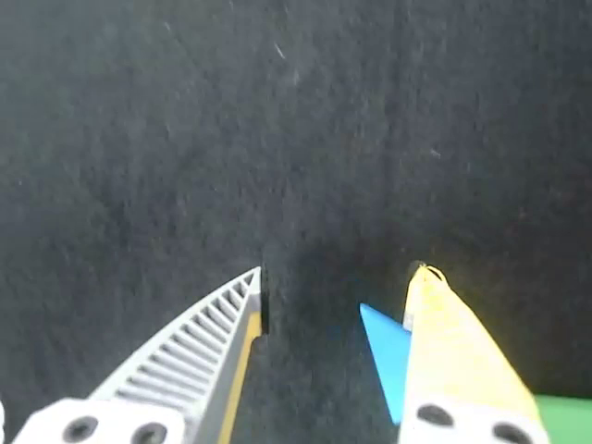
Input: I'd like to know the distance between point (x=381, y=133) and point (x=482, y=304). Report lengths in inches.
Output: Approx. 2.7 in.
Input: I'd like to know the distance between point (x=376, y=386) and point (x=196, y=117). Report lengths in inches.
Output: Approx. 4.8 in.
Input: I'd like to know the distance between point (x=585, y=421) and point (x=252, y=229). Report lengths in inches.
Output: Approx. 4.9 in.
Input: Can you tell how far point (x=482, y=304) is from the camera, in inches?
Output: Approx. 5.7 in.
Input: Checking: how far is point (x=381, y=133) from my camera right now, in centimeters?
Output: Approx. 15.2 cm.
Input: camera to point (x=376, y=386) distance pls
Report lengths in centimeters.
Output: Approx. 15.3 cm.
